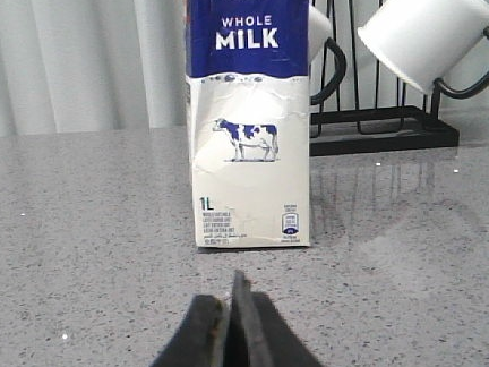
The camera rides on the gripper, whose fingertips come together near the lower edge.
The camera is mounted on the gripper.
- fingertips to the carton near (247, 2): 0.6 inches to the right, 2.7 inches up, 9.1 inches forward
- fingertip distance (the cup near (434, 18)): 17.6 inches
